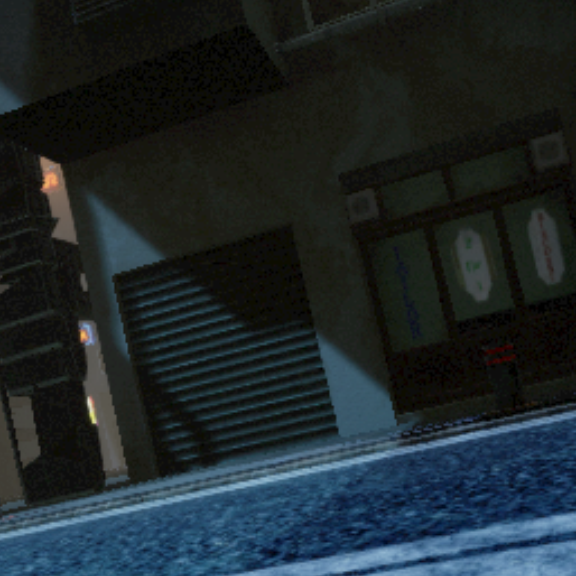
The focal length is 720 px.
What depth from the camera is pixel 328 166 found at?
8.28 metres

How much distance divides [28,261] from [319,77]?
13.7ft

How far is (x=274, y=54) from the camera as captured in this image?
809cm

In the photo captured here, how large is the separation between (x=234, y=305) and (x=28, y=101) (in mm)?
2984

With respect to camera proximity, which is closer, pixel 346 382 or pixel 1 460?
pixel 346 382

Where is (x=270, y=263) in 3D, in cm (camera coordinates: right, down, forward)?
(-20, -24, 844)

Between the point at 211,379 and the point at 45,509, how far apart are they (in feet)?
7.84

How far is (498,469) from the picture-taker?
2.67m

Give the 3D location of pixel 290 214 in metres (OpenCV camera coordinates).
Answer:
(0.04, -0.79, 8.34)

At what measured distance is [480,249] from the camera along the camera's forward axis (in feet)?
26.5

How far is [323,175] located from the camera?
8.29 meters

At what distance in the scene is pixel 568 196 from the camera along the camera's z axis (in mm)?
7863

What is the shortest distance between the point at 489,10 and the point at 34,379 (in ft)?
22.2

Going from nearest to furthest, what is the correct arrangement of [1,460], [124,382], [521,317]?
[521,317]
[124,382]
[1,460]

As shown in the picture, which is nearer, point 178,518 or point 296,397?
point 178,518

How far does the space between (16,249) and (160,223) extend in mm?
1960

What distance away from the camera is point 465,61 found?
8009 mm

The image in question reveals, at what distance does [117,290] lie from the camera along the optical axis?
8.89 meters

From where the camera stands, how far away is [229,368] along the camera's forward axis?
27.6 feet

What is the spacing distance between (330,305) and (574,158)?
2.98 meters

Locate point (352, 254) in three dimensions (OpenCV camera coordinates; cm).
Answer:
(73, -33, 809)

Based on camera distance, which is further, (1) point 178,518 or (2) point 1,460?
(2) point 1,460

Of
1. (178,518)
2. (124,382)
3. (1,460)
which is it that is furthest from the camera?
(1,460)
